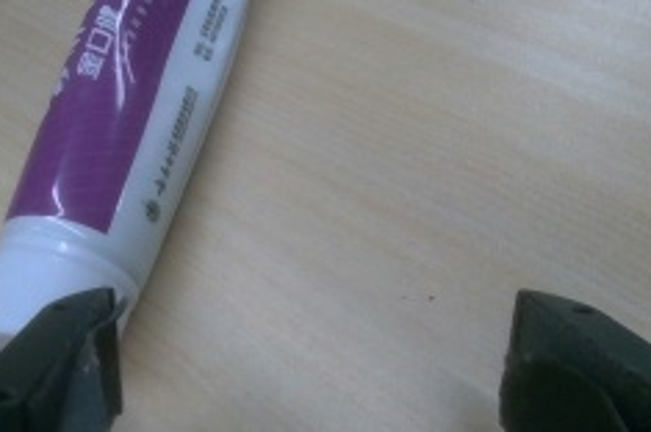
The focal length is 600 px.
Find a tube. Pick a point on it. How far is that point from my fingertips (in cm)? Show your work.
Where the fingertips would meet: pixel (304, 320), depth: about 11.2 cm
Tube: pixel (134, 103), depth: about 12.8 cm
Ahead = object depth - fingertip depth = 12.8 - 11.2 = 1.6 cm
Right of the fingertips: about -3.5 cm
Down from the fingertips: about -4.5 cm
Distance = sqrt(ahead^2 + right^2 + down^2) = sqrt(1.6^2 + (-3.5)^2 + (-4.5)^2) = 5.9 cm
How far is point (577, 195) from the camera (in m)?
0.135
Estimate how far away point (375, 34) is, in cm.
16.5
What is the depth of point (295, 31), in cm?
17.0
